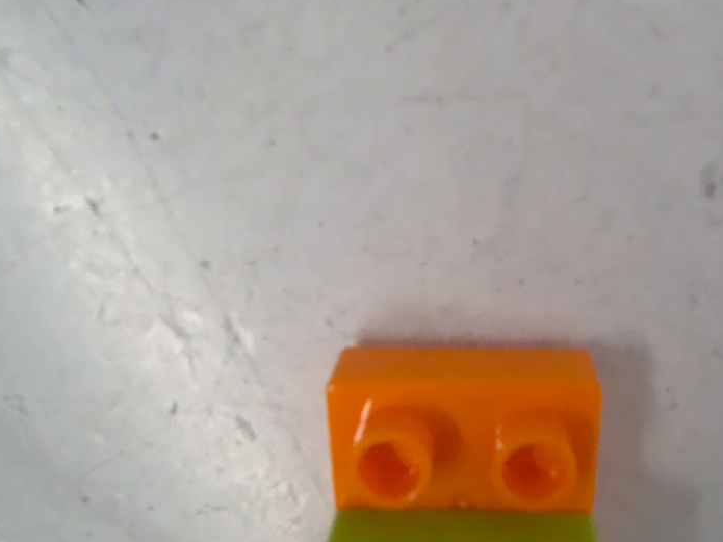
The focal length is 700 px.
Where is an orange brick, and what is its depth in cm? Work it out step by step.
Location: (461, 429)
Endpoints: (329, 428), (599, 431)
Size in pixels = √((599 - 329)² + (431 - 428)²) = 270 px
Actual size ≈ 3.1 cm
Distance from the camera = focal length × actual size / size in pixels = 700 × 3.1 / 270 = 8.0 cm
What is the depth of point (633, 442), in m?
0.093
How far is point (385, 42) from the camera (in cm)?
8.0
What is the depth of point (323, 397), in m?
0.092
